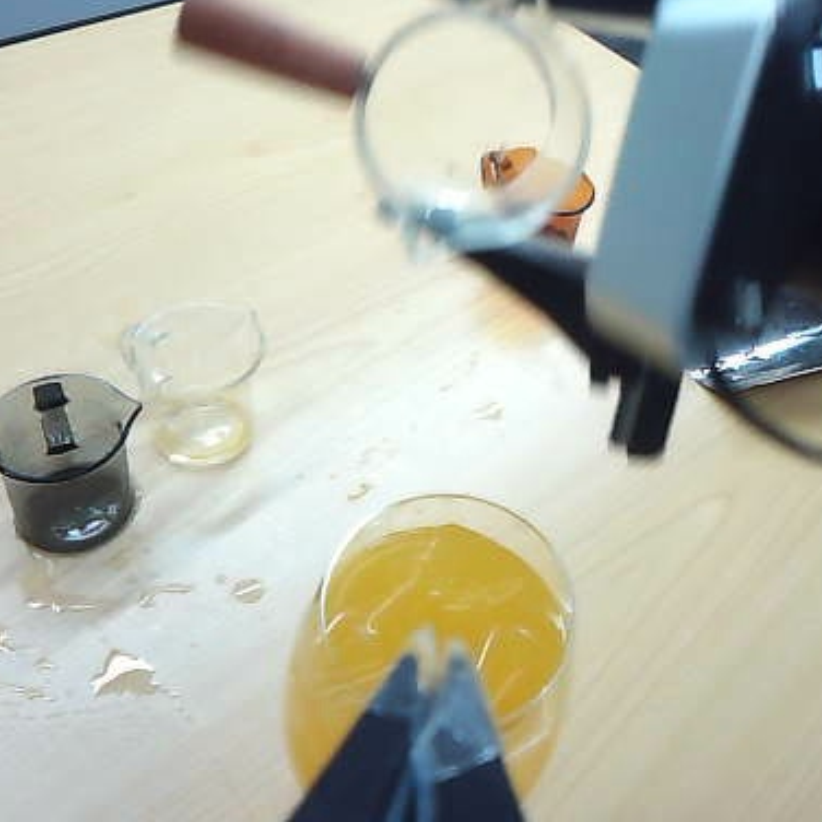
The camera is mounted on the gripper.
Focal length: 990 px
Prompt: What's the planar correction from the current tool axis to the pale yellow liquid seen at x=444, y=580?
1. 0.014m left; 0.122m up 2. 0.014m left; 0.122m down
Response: 2

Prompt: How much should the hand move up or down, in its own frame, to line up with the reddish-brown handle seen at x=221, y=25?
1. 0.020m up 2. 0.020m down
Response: 1

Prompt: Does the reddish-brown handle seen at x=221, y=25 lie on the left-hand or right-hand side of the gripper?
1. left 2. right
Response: 1

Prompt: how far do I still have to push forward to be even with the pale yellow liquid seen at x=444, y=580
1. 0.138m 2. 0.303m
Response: 1

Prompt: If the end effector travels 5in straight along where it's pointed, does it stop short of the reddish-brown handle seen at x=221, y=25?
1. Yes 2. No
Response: 1

